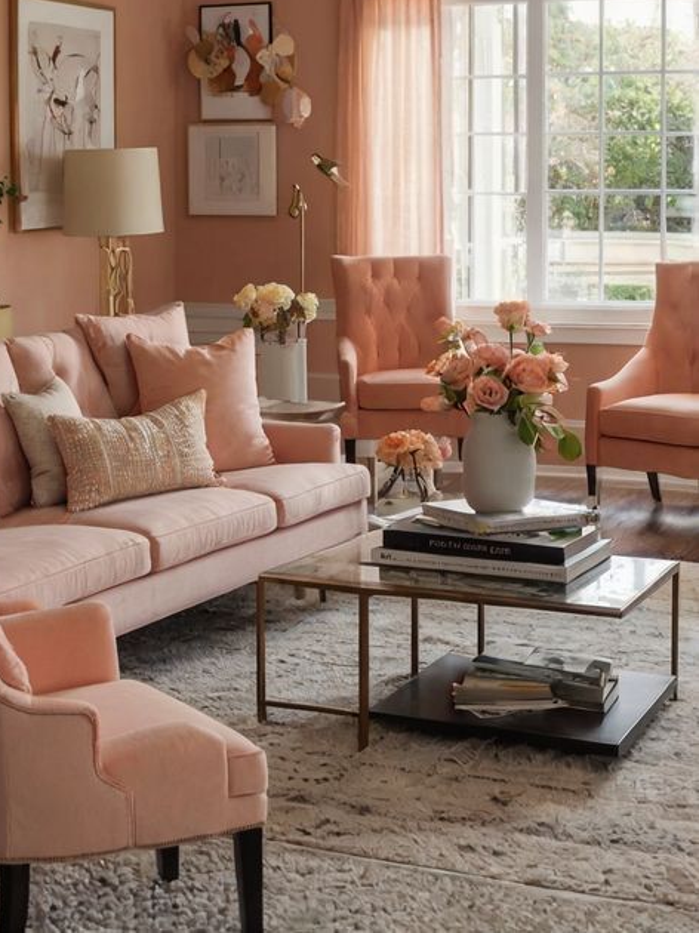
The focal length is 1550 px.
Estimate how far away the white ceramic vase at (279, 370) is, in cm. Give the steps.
Edge pixels: (290, 339), (290, 403)
Actual size ≈ 24.5 cm
Apparent size = 403 - 339 = 64 px
Distance from the camera = focal length * actual size / apparent size = 1550 * 24.5 / 64 = 593.4 cm
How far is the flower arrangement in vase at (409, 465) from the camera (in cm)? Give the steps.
Edge pixels: (376, 453), (451, 453)
Actual size ≈ 23.6 cm
Apparent size = 451 - 376 = 75 px
Distance from the camera = focal length * actual size / apparent size = 1550 * 23.6 / 75 = 487.7 cm
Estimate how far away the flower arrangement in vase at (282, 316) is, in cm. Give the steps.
Edge pixels: (234, 304), (319, 304)
Actual size ≈ 32.1 cm
Apparent size = 319 - 234 = 85 px
Distance from the camera = focal length * actual size / apparent size = 1550 * 32.1 / 85 = 585.4 cm
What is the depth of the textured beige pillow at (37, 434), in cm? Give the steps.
Edge pixels: (24, 393), (57, 506)
Actual size ≈ 34.6 cm
Apparent size = sqrt((57 - 24)^2 + (506 - 393)^2) = 118 px
Distance from the camera = focal length * actual size / apparent size = 1550 * 34.6 / 118 = 454.5 cm
